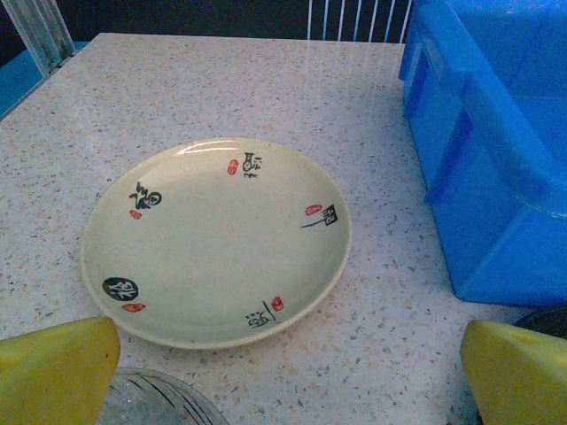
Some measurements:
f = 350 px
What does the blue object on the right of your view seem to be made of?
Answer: Plastic
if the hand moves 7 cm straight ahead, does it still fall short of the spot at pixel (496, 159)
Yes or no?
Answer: no
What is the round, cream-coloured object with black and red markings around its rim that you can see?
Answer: It is a plate.
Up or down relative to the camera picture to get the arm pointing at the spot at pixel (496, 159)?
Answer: up
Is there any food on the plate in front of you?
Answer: No, the plate is empty.
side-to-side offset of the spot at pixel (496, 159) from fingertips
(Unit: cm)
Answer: right: 7.4 cm
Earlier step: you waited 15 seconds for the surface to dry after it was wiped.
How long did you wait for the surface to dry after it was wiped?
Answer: 15 seconds
